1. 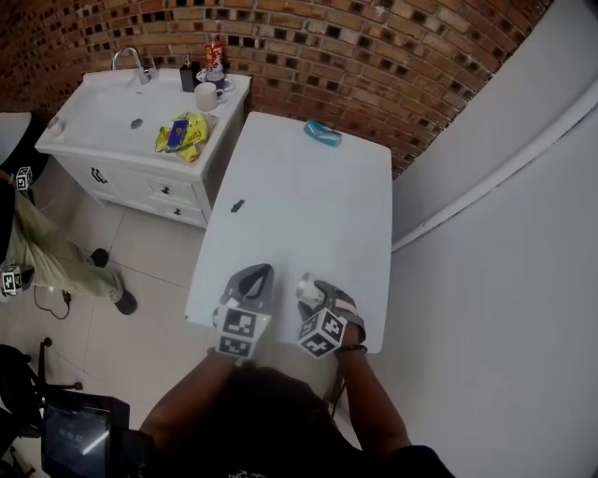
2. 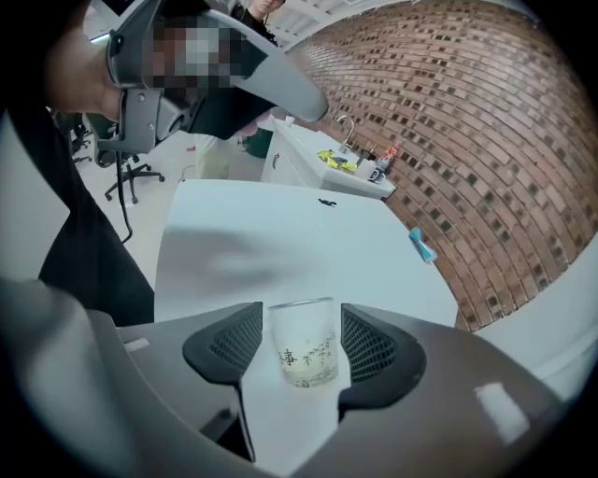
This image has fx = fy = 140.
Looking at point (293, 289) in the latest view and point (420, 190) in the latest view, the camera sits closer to point (293, 289) in the latest view.
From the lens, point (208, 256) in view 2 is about 18.0 centimetres away.
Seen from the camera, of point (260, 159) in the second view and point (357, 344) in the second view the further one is point (260, 159) in the second view.
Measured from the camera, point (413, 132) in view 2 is 53.1 centimetres away.
